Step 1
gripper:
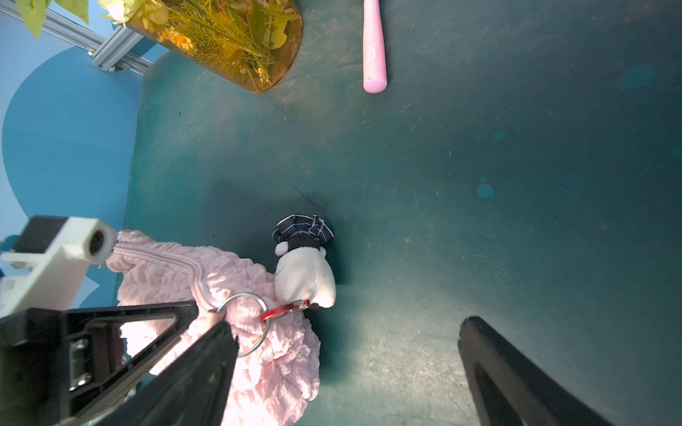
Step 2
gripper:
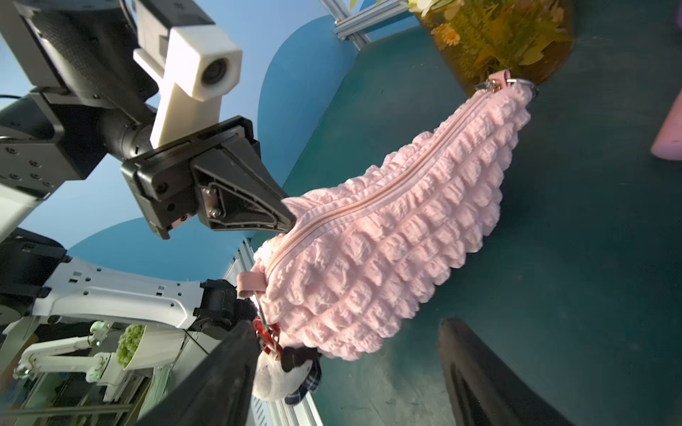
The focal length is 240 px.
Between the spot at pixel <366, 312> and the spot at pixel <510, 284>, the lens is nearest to the spot at pixel <366, 312>.
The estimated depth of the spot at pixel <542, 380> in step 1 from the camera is 0.06 metres.
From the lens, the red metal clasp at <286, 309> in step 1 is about 0.21 metres away.
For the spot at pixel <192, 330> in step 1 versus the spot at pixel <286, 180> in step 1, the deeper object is the spot at pixel <286, 180> in step 1.
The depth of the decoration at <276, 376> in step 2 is 0.22 metres.
